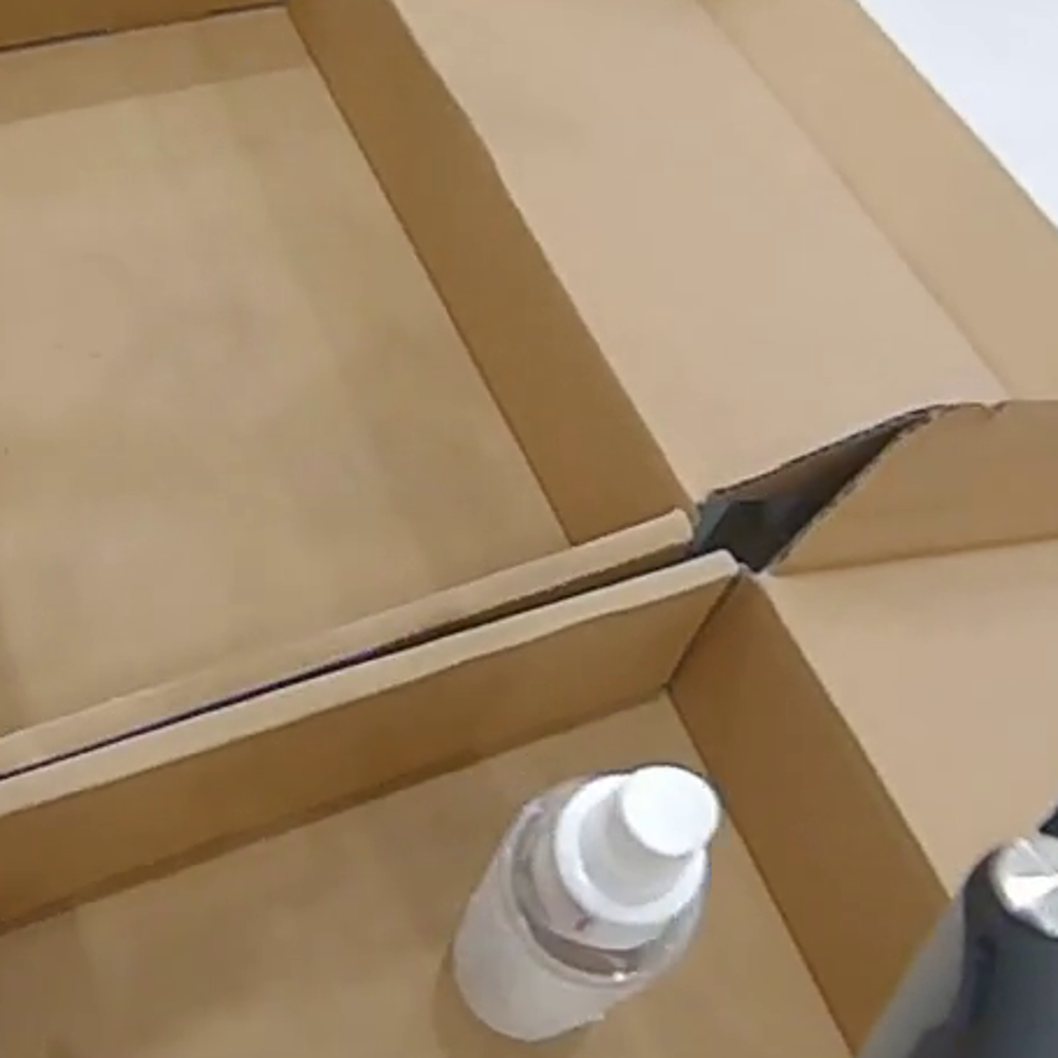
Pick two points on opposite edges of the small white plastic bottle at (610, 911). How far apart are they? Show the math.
Actual size: about 4.0 cm
Edge pixels: (495, 849), (685, 952)
Size in pixels = sqrt((685 - 495)^2 + (952 - 849)^2) = 216 px
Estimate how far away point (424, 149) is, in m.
0.379
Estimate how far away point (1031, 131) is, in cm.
150.1
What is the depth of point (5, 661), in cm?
31.5
